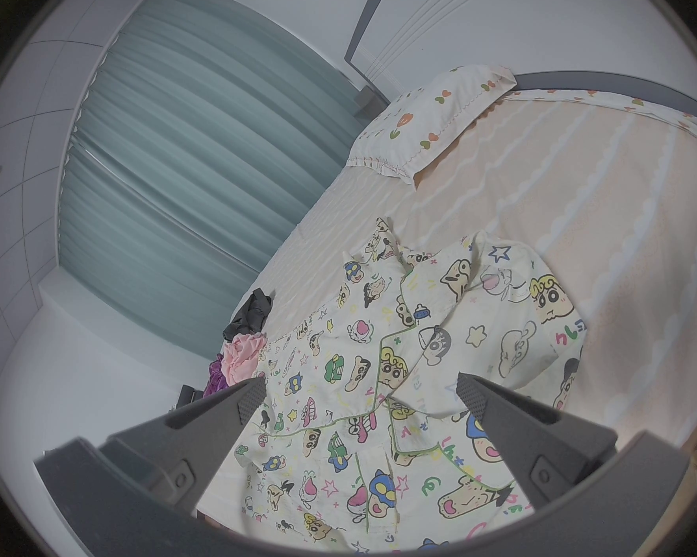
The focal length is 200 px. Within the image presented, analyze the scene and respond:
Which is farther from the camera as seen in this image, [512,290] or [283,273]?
[283,273]

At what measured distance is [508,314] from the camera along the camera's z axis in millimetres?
152

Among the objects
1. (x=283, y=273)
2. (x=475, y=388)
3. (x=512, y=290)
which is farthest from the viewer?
(x=283, y=273)

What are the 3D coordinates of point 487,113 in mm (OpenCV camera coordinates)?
(317, -384, 325)

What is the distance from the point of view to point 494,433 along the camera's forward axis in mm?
57

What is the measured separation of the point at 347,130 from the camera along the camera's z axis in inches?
50.88

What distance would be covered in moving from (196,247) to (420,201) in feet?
6.116

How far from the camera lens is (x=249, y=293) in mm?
1397

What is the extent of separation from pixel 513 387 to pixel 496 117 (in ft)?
1.650

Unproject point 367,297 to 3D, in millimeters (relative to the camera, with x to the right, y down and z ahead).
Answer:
(29, 29, 310)

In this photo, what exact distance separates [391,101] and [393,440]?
53.39 inches

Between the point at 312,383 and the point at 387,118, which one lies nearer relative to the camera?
the point at 312,383

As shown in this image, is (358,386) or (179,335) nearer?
(358,386)

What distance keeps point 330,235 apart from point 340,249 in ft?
0.457

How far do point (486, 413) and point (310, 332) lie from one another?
0.379m

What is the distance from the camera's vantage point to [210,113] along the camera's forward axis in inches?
39.16

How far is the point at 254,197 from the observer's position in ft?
4.616

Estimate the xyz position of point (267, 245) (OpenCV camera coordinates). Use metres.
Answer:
(-0.687, -0.279, 1.642)

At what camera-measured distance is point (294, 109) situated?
3.723 feet

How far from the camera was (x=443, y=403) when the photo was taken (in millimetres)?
160

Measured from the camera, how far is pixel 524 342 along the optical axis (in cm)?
12.3

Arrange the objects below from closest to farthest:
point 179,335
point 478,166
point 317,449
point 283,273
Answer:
point 317,449, point 478,166, point 283,273, point 179,335

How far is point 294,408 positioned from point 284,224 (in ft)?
4.838
